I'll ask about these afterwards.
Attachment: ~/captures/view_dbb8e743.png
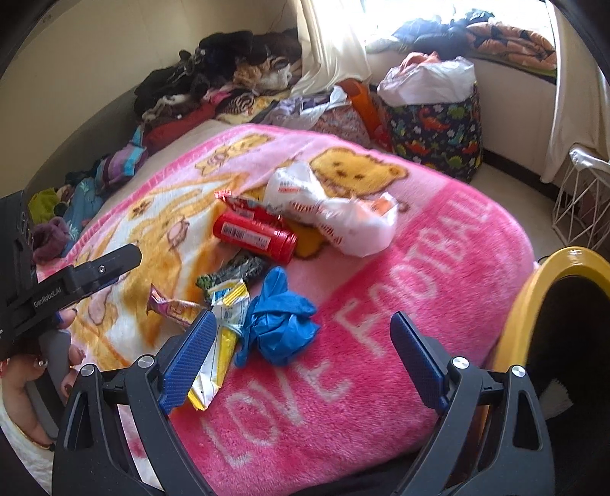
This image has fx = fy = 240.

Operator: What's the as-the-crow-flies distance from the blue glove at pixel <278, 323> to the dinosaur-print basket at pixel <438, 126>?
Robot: The distance is about 106.3 centimeters.
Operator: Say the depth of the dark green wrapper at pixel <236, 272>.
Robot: Maybe 22.6 centimeters.
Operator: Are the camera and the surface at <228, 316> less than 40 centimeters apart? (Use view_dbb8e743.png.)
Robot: Yes
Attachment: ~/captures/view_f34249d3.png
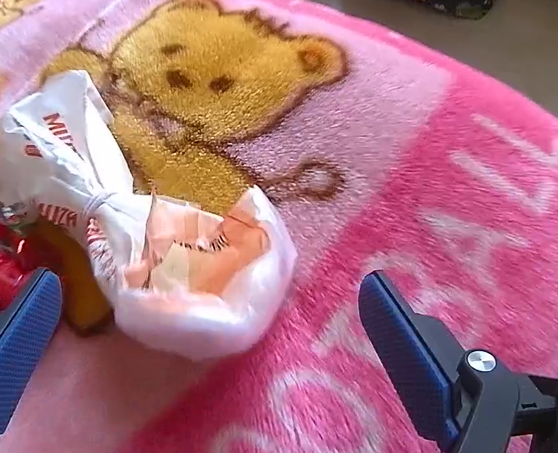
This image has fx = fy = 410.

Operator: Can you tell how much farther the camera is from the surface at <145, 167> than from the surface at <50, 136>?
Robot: Just about 3.6 centimeters.
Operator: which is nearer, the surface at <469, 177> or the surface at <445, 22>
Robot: The surface at <469, 177> is closer.
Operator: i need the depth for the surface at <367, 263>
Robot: Close to 16.2 centimeters.
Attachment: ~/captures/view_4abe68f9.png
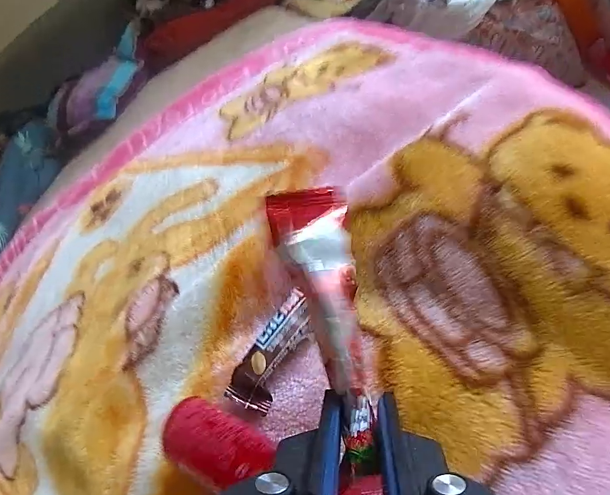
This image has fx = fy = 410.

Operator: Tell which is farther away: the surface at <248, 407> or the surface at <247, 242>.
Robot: That would be the surface at <247, 242>.
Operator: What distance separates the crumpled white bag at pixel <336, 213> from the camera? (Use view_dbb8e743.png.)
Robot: Looks like 21.5 centimeters.
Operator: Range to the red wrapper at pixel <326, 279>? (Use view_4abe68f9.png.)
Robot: Its depth is about 12.4 centimeters.
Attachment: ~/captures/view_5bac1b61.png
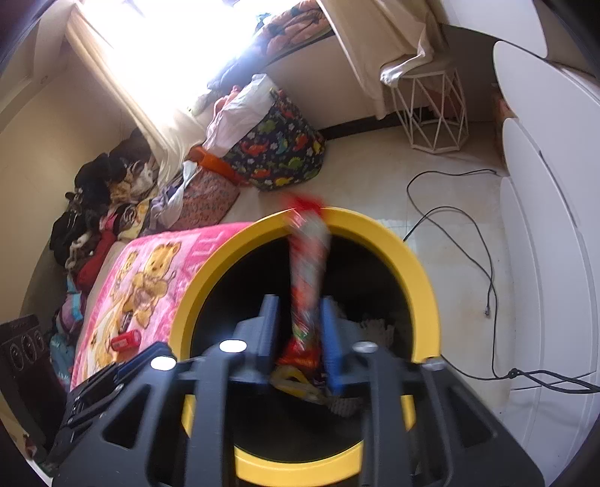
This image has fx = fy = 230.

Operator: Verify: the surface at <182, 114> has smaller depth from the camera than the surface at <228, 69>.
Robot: No
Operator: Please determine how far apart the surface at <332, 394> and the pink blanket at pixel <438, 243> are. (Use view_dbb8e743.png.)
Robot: Approximately 17.3 centimeters.
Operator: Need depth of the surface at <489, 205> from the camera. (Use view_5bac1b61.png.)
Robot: Approximately 62.0 centimeters.
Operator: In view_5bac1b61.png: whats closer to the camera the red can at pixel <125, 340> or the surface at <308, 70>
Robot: The nearer one is the red can at pixel <125, 340>.
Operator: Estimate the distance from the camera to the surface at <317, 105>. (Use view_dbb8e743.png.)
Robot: Roughly 115.7 centimeters.
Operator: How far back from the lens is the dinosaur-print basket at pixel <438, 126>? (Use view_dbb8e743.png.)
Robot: About 79.6 centimeters.
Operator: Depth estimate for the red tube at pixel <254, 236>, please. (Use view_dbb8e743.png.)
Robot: Approximately 24.0 centimeters.
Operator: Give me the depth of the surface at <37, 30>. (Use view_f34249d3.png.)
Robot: Depth: 30.3 centimeters.
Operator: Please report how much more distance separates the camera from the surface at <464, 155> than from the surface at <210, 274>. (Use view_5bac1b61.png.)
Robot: It's 52.5 centimeters deeper.
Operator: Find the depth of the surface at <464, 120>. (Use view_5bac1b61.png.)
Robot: The depth is 76.5 centimeters.
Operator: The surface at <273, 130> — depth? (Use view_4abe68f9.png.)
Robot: Its depth is about 39.2 centimeters.
